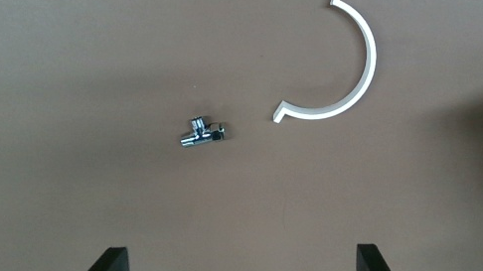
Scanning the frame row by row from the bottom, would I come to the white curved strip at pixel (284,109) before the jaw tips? No
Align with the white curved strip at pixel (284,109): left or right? Right
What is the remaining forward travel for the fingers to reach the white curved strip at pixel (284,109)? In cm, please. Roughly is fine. Approx. 35 centimetres
